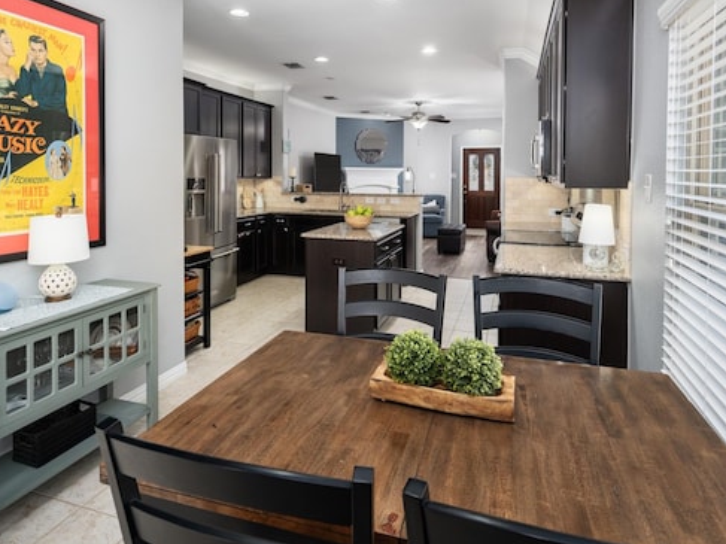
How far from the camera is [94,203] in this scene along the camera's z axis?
114 inches

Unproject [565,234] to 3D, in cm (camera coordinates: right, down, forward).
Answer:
(161, -30, 455)

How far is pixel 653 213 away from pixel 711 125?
2.47 ft

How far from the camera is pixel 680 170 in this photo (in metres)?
2.31

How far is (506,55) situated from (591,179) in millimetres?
3022

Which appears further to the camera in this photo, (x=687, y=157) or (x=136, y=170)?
(x=136, y=170)

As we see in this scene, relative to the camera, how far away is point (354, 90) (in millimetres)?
8346

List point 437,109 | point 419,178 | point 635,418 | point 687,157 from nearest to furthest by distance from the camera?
point 635,418
point 687,157
point 437,109
point 419,178

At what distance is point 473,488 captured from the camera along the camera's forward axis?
3.48 ft

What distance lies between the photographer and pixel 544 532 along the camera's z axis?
25.4 inches

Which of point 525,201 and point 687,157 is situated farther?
point 525,201

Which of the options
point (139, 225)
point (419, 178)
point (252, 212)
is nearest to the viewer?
point (139, 225)

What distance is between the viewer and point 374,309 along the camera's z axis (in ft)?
7.21

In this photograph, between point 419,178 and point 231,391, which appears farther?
point 419,178

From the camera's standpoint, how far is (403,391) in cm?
143

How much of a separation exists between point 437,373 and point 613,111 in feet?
7.20

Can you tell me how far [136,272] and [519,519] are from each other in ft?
9.22

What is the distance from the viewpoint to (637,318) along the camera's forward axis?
9.58ft

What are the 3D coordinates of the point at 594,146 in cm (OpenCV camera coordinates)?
(124, -67, 305)

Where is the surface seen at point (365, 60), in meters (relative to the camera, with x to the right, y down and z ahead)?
(0.03, -2.30, 6.13)

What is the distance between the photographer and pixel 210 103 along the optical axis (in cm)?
628

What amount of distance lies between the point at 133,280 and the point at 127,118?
2.97ft

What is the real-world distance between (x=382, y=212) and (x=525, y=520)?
6.74 metres
